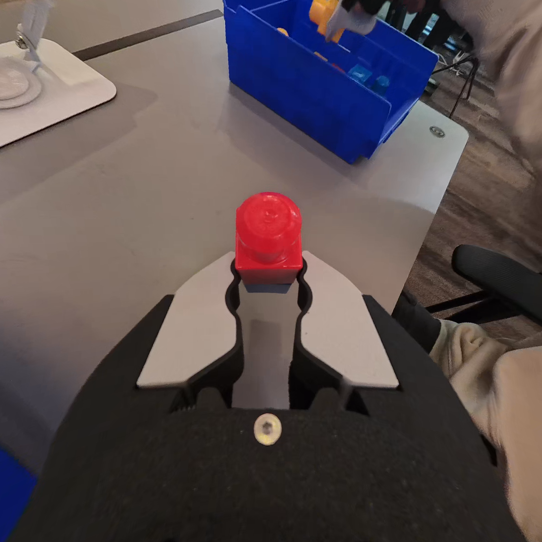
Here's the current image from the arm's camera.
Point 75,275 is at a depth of 22.6 cm.
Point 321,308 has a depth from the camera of 8.6 cm.
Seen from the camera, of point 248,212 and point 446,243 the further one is point 446,243.
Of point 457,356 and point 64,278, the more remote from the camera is point 457,356.
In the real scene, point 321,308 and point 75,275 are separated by 25.5 cm, point to point.
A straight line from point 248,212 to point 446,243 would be 169.0 cm long.
